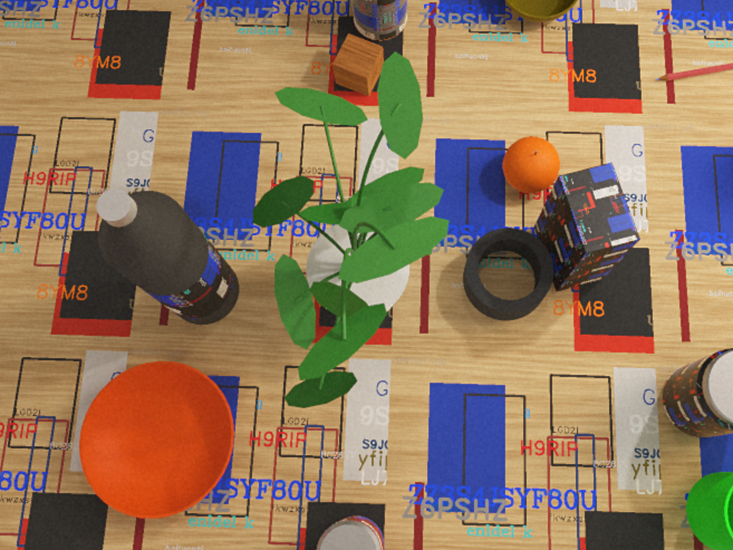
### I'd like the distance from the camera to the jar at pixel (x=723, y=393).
78.4 cm

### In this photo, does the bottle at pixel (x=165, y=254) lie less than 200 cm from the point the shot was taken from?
yep

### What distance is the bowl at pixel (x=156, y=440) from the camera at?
93.9 cm

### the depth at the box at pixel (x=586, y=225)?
80.9 cm

